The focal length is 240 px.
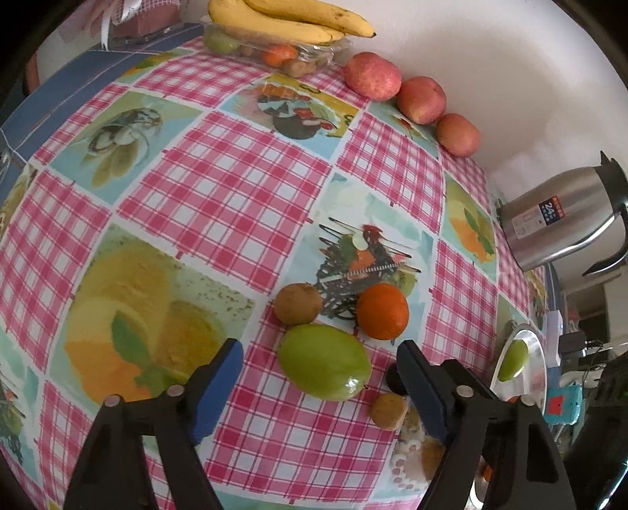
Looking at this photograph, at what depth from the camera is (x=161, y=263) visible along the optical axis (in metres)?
0.122

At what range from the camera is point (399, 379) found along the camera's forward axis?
14.2cm

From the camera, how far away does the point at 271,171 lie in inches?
6.58

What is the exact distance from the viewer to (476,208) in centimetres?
27.4

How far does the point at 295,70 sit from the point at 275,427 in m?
0.342

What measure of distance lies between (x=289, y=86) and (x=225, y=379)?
28.2 centimetres

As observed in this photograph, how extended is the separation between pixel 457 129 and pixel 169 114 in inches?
14.02

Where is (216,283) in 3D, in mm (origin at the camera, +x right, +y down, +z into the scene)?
(-59, 5, 132)

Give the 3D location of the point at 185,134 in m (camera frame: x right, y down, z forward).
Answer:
(-0.107, -0.114, 0.148)

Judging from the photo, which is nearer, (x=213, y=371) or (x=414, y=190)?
(x=213, y=371)

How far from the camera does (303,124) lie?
0.632ft

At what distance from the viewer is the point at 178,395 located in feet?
0.196

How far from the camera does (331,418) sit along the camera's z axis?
13.4 cm

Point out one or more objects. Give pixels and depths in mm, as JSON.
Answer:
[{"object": "large green fruit", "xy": [324, 361], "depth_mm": 110}, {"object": "brown kiwi", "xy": [297, 303], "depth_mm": 126}, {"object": "small tan fruit", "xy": [389, 410], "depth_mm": 130}, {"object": "orange", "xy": [383, 311], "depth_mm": 137}]

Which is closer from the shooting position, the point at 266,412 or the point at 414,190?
the point at 266,412

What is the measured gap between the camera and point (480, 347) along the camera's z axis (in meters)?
0.205

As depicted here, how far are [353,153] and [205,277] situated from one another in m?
0.168
